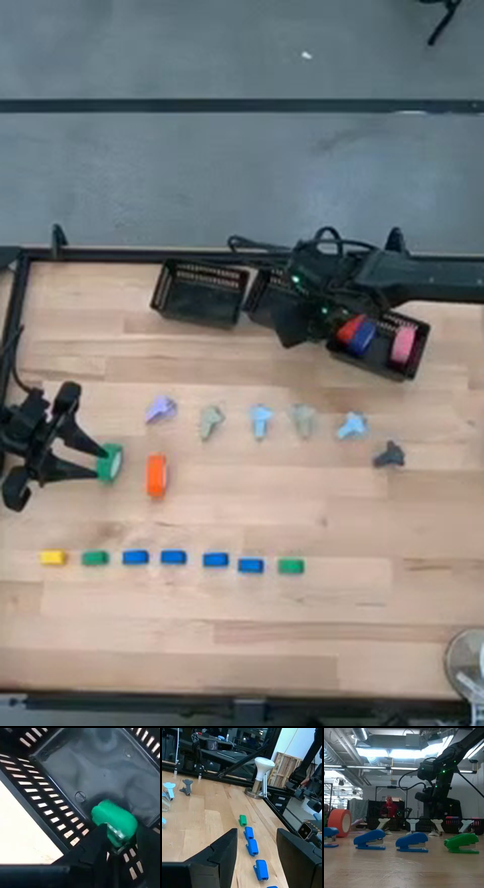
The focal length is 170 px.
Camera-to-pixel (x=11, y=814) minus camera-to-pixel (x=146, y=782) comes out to 28 millimetres.
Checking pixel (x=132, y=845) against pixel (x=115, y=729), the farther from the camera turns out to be pixel (x=115, y=729).
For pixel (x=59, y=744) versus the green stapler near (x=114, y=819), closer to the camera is the green stapler near (x=114, y=819).
